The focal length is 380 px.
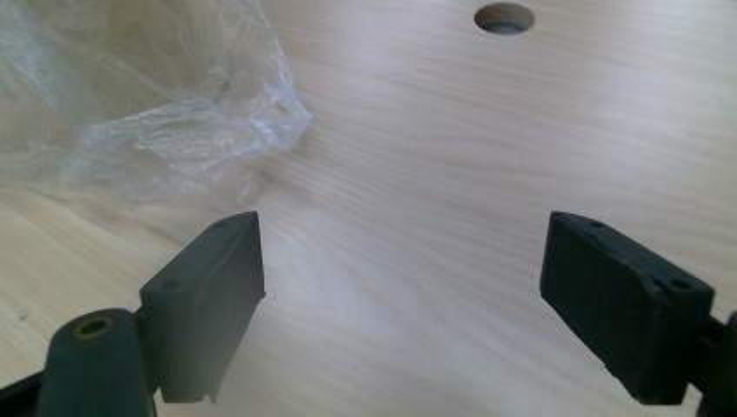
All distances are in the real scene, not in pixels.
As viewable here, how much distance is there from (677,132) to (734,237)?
2.89 inches

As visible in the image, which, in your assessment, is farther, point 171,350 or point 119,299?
point 119,299

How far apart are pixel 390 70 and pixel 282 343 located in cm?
21.4

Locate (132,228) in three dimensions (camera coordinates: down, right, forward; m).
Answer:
(0.013, -0.146, 0.234)

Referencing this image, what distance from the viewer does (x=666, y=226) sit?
198 millimetres

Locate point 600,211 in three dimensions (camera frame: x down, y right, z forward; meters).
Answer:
(0.002, 0.128, 0.207)

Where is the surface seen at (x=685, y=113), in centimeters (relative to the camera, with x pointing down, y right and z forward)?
(-6.0, 20.2, 23.9)

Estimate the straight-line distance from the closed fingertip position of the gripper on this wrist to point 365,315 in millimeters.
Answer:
89

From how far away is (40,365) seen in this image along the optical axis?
191 millimetres

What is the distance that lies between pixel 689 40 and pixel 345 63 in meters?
0.257

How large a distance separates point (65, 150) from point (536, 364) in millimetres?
286

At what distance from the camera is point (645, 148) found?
0.227 meters

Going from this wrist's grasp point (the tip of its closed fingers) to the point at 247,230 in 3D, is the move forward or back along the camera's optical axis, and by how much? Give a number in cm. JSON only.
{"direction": "back", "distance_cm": 2.2}

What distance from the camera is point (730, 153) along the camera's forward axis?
21.9cm

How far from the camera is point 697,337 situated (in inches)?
2.56

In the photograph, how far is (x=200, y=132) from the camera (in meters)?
0.201

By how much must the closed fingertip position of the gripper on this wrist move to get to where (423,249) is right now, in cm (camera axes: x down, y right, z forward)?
(1.6, 2.1, 9.3)

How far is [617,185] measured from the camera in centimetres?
21.5

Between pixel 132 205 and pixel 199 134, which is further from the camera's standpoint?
pixel 132 205

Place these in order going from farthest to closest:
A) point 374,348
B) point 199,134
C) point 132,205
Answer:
point 132,205 → point 199,134 → point 374,348

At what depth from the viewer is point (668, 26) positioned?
0.289m

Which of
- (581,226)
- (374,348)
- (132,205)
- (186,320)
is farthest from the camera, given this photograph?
(132,205)

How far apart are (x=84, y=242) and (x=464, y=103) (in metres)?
0.264

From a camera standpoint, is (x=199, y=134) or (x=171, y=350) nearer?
(x=171, y=350)

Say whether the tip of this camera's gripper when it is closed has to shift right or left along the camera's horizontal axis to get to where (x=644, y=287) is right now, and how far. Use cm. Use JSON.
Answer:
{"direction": "right", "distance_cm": 4.1}

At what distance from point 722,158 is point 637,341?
0.220 metres

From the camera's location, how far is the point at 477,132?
24.8 centimetres
